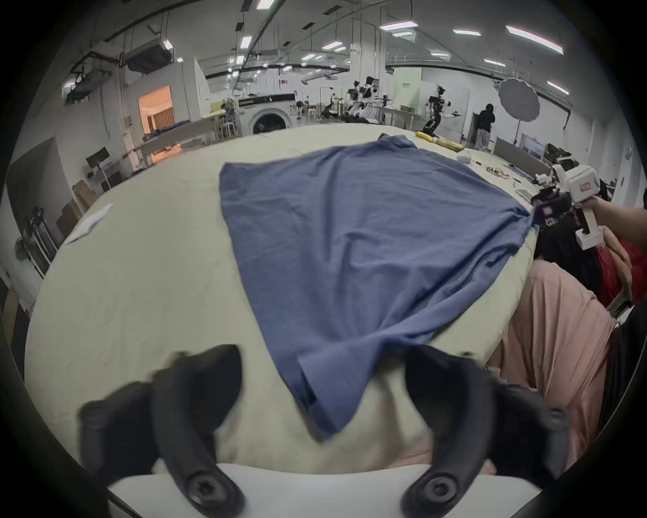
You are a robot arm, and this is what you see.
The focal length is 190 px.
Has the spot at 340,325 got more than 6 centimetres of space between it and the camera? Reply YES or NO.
YES
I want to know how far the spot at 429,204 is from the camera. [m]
0.278 metres from the camera.
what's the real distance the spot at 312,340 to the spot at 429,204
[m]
roughly 0.280 metres
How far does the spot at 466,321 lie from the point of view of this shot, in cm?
The spot at 466,321 sits about 14.1 centimetres away.
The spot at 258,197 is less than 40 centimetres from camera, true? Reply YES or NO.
YES
